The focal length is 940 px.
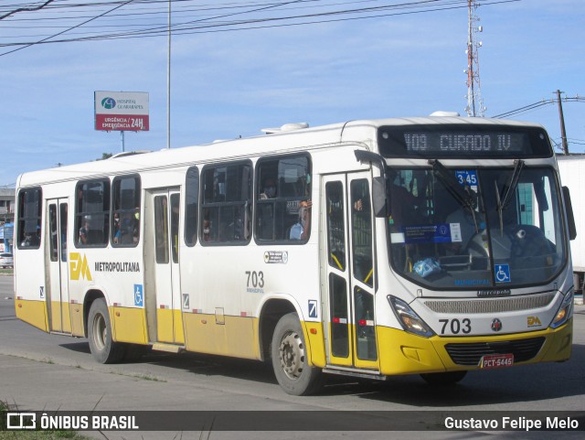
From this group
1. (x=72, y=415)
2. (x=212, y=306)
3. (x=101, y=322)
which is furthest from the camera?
(x=101, y=322)

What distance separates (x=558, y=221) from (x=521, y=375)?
2.88 meters

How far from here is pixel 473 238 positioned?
10070 mm

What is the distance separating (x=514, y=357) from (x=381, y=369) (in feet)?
4.75

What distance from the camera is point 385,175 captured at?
9898 mm

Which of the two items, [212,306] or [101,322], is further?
[101,322]

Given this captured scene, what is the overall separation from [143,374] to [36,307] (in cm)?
434

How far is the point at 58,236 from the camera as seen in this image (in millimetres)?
16938

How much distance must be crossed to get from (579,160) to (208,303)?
14.8m

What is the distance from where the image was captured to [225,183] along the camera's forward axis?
41.4 feet

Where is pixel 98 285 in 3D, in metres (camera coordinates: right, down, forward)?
(-3.24, 1.10, 15.61)

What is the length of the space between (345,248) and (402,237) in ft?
2.65

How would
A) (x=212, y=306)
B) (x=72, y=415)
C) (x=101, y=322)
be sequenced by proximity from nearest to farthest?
1. (x=72, y=415)
2. (x=212, y=306)
3. (x=101, y=322)

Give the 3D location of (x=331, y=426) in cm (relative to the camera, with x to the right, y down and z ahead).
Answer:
(38, 200, 905)

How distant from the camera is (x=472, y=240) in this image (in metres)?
10.1

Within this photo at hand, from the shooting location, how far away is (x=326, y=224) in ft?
35.3

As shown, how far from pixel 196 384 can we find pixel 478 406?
4110 mm

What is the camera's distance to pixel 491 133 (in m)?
10.6

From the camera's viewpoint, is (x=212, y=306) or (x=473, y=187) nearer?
(x=473, y=187)

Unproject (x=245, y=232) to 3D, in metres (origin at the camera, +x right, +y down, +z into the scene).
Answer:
(-0.61, 0.17, 12.12)

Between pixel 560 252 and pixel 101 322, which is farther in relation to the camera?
pixel 101 322

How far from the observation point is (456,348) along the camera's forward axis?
9.80 metres

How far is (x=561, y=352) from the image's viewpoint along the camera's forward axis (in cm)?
1041
